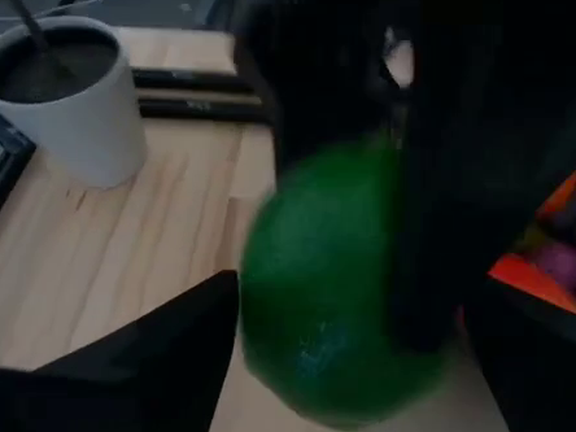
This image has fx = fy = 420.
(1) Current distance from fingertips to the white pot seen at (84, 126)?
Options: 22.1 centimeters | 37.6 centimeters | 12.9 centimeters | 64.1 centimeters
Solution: 37.6 centimeters
